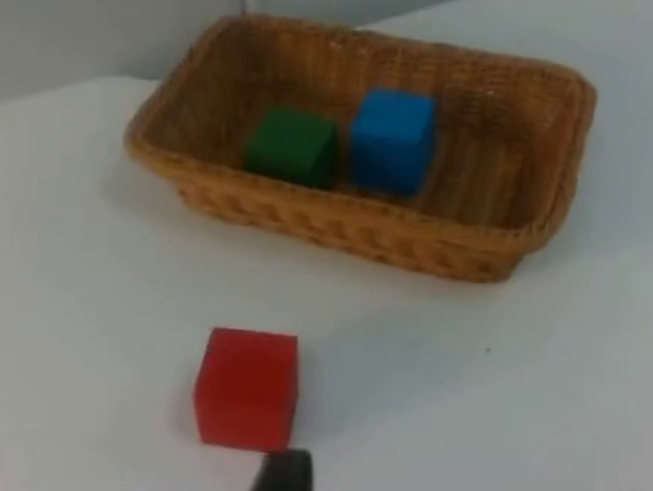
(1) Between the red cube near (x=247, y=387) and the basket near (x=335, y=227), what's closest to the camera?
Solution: the red cube
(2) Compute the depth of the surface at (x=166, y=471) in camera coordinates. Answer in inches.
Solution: 19.3 in
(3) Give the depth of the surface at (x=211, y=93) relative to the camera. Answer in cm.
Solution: 67.9 cm
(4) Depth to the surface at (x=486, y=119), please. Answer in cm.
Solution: 67.7 cm
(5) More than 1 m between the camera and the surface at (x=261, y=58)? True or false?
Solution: false
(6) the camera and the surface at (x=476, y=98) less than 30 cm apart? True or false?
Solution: false
